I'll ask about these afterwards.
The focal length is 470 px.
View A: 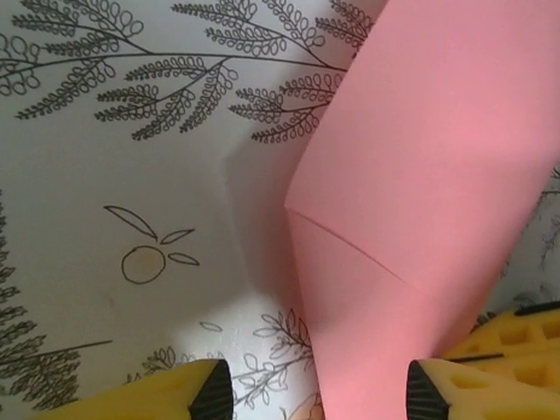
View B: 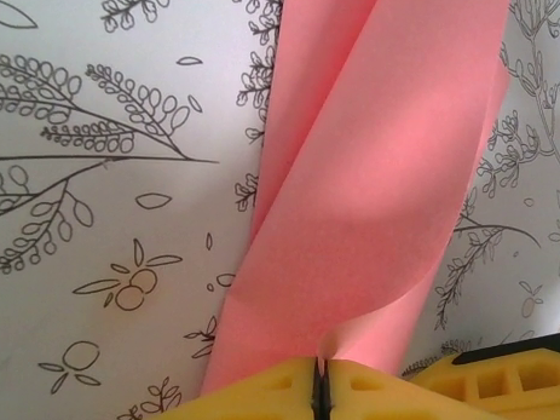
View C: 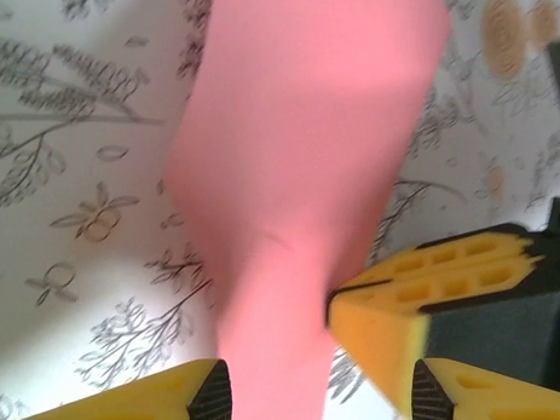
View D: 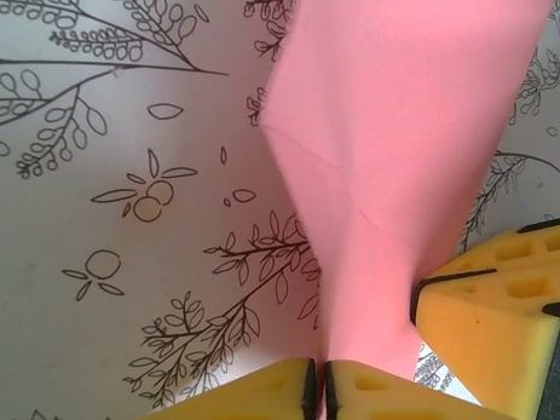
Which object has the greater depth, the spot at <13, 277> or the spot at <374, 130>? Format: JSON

{"result": "spot at <374, 130>"}

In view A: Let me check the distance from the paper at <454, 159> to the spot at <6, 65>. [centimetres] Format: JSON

{"result_cm": 10.7}

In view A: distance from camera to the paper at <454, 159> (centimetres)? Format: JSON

{"result_cm": 13.0}

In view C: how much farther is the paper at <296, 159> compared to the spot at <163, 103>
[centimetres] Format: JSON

{"result_cm": 2.0}

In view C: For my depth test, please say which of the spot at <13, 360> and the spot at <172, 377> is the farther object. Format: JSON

{"result": "spot at <13, 360>"}

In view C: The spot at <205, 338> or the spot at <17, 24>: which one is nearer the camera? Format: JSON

{"result": "spot at <17, 24>"}

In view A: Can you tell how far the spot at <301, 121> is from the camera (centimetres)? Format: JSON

{"result_cm": 11.1}

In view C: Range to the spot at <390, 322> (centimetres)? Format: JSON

{"result_cm": 13.2}

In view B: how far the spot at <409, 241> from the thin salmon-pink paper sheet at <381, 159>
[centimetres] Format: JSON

{"result_cm": 2.1}

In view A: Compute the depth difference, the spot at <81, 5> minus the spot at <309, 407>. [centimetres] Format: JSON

{"result_cm": -4.1}

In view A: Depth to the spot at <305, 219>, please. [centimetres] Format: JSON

{"result_cm": 11.3}

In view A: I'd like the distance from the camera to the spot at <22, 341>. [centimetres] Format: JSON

{"result_cm": 8.7}

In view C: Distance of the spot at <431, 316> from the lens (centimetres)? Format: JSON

{"result_cm": 12.3}

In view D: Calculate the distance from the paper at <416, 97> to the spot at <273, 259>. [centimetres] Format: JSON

{"result_cm": 5.6}

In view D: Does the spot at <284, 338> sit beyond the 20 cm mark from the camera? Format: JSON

{"result": false}

